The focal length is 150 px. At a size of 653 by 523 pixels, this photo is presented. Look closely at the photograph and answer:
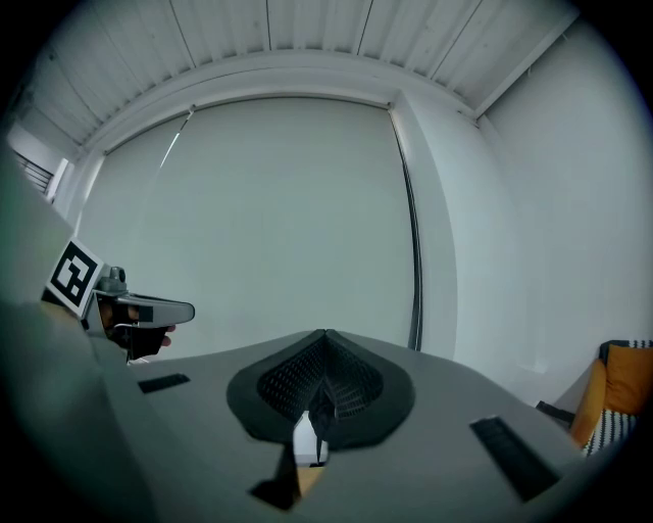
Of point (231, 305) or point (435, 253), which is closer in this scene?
point (231, 305)

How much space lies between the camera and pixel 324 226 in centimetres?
74.7

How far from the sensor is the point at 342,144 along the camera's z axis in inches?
33.72

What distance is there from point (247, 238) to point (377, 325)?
0.76 m

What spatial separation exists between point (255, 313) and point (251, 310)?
2.3 centimetres

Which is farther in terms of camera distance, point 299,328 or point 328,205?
point 328,205

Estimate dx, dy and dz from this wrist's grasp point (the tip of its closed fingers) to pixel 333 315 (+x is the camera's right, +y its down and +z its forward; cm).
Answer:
(3.1, 20.9, 58.3)

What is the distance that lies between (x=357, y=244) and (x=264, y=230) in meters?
0.46

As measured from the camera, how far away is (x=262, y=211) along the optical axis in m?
0.70

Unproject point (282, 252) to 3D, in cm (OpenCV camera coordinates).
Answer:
(-21.0, -2.7, 68.9)

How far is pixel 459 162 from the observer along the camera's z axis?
72.7cm

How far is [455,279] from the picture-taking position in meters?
0.57

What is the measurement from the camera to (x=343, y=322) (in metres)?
0.69

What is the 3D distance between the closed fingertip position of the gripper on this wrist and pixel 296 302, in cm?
59.4

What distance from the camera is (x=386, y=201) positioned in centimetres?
84.0

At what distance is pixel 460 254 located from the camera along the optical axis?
1.914ft

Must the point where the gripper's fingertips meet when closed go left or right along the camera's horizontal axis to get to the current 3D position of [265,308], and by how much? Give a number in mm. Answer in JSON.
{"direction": "left", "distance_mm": 268}

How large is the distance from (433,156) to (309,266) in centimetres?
92.1

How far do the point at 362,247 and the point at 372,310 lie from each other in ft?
1.04

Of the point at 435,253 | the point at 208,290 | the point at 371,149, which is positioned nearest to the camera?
the point at 208,290

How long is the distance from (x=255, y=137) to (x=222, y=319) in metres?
1.05

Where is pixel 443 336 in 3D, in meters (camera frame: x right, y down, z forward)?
(0.552, 0.373, 0.589)

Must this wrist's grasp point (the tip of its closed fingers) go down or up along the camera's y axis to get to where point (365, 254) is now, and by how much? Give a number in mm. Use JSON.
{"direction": "up", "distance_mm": 72}

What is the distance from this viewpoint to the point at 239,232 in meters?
0.67

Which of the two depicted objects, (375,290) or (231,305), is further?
(375,290)

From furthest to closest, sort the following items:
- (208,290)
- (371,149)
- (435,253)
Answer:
(371,149)
(435,253)
(208,290)

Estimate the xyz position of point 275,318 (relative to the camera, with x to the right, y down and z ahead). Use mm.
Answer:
(-230, 264, 639)
